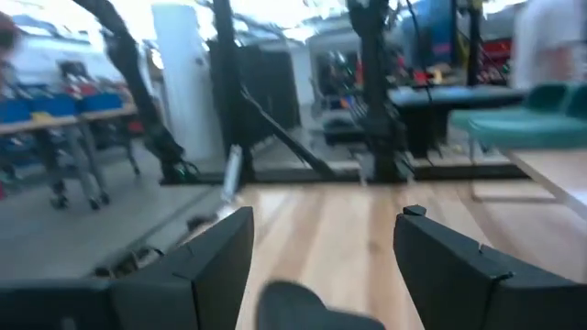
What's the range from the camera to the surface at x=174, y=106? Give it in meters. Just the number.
3.54
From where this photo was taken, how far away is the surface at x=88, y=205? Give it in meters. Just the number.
2.87
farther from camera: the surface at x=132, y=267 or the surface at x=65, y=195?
surface at x=65, y=195
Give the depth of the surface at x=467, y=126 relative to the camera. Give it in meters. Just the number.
0.42
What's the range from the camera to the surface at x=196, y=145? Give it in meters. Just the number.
3.74
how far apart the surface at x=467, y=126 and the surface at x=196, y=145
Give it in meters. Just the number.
3.64
